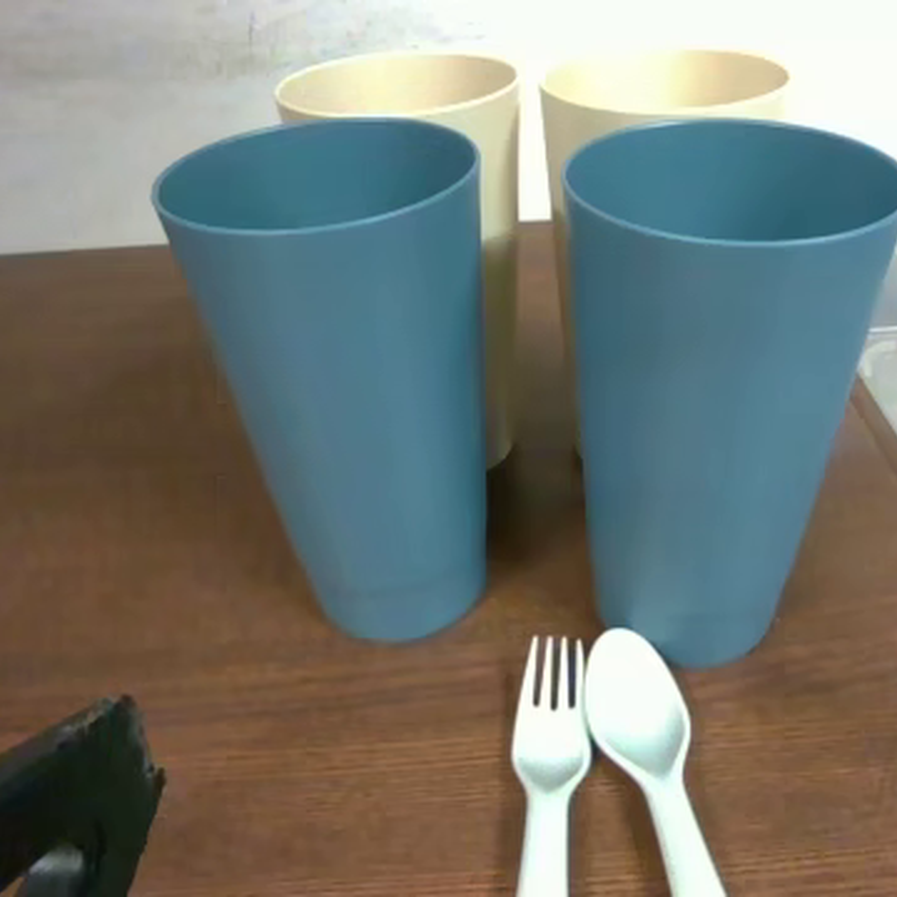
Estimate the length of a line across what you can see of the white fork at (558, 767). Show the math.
Physical size ≈ 2.3 cm
Edges: (514, 767), (586, 767)
Size in pixels = 586 - 514 = 72 px
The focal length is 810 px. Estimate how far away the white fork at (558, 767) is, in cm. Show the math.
Distance from the camera = focal length × physical size / size in pixels = 810 × 2.3 / 72 = 25.9 cm
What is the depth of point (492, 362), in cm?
33.5
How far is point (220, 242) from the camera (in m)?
0.20
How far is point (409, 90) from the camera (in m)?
0.32
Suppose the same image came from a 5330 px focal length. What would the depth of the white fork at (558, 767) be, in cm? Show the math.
Distance from the camera = focal length × physical size / size in pixels = 5330 × 2.3 / 72 = 170.3 cm
